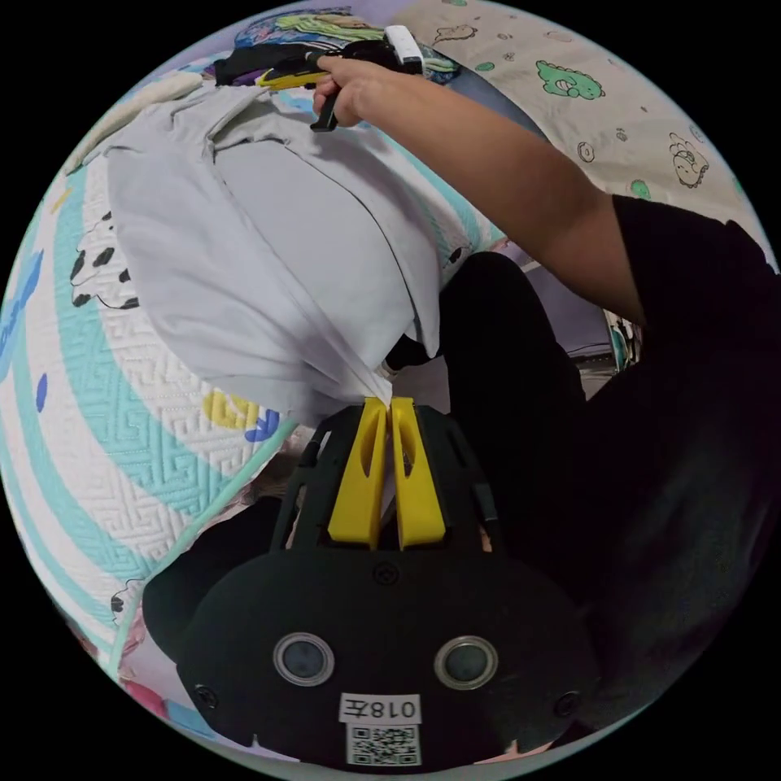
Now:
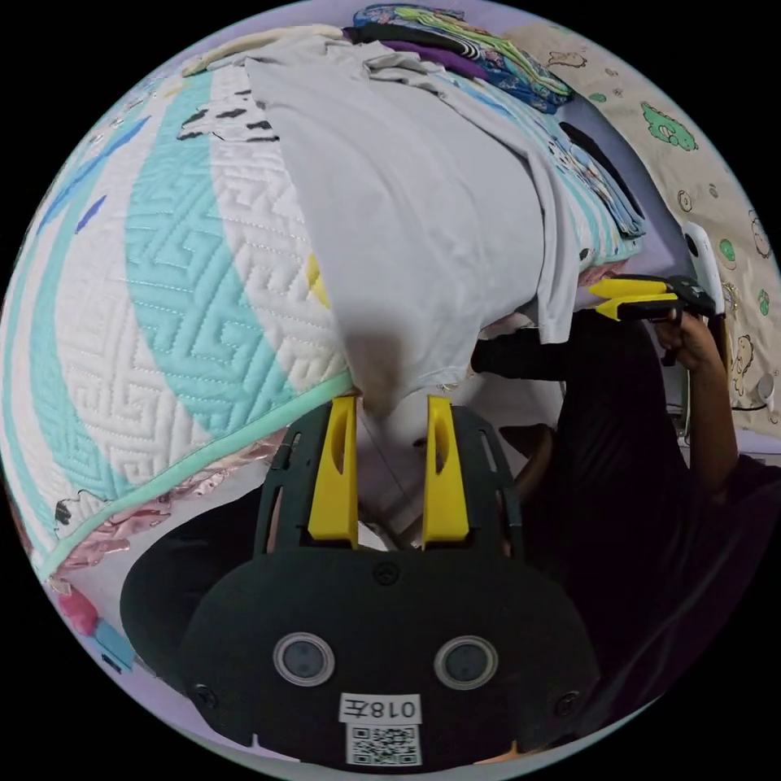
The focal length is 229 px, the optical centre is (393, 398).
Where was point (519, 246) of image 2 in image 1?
[364, 299]
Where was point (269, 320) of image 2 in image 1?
[197, 448]
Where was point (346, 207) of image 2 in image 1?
[209, 356]
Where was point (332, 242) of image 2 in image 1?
[211, 387]
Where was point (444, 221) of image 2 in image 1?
[281, 328]
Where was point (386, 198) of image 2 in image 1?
[233, 334]
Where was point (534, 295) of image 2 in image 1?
[400, 323]
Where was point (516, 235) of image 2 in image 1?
[358, 291]
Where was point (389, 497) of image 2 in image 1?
hidden
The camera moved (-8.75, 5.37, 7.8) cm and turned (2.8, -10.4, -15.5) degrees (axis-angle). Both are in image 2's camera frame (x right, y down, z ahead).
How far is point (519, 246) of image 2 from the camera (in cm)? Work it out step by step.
Match in image 1: (364, 299)
Lens distortion: too large to triangulate
Estimated depth: about 18.8 cm
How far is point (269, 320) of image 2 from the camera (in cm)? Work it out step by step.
Match in image 1: (197, 448)
Lens distortion: too large to triangulate
Estimated depth: about 11.6 cm
